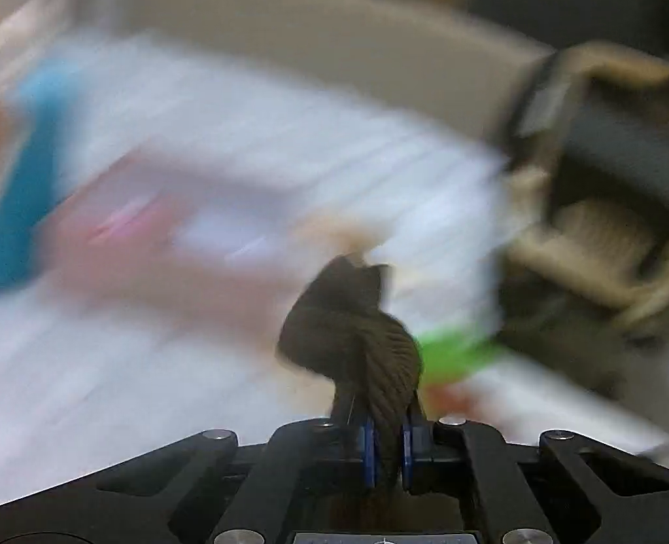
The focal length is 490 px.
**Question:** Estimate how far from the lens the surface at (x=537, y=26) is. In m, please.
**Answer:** 1.42m.

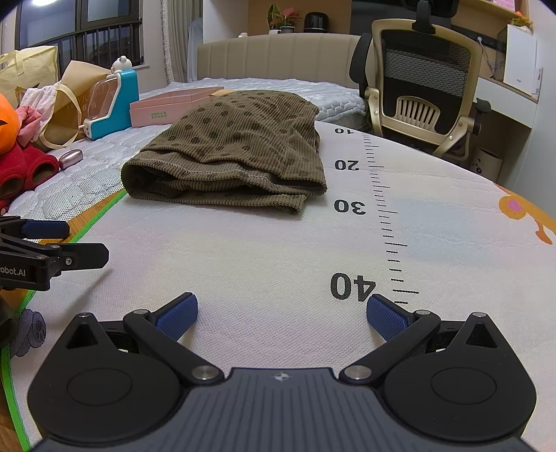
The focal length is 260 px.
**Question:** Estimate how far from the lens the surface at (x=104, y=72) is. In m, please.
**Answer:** 0.52m.

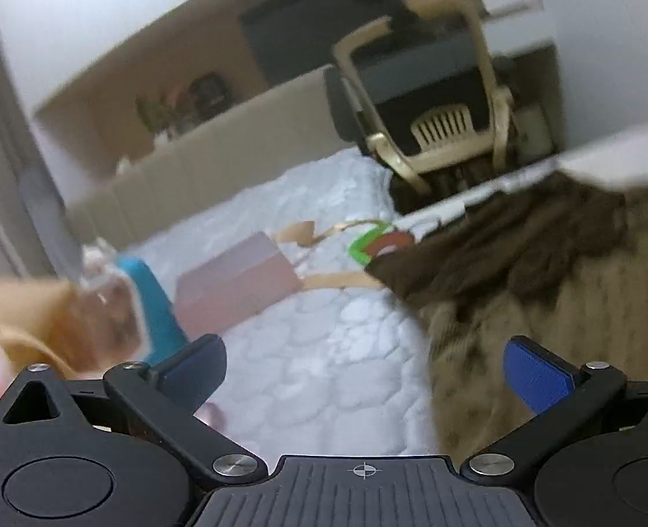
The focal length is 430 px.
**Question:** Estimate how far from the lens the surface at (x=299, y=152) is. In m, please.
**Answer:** 1.66m.

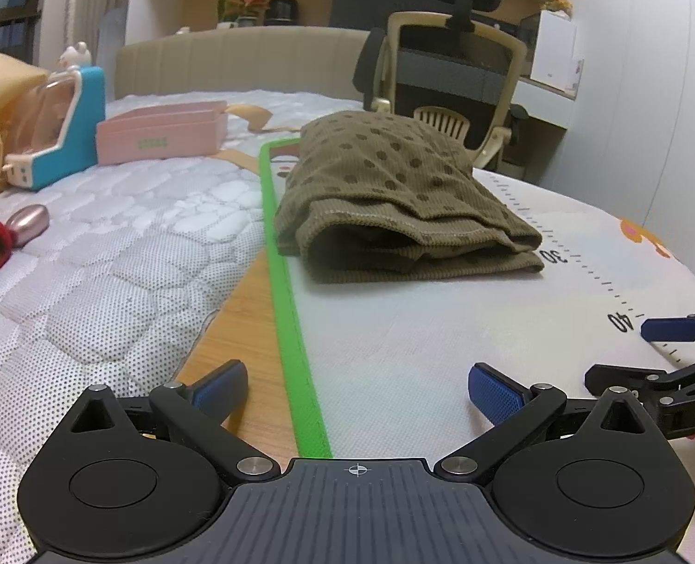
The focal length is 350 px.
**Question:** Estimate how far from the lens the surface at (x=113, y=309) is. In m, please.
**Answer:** 0.18m.

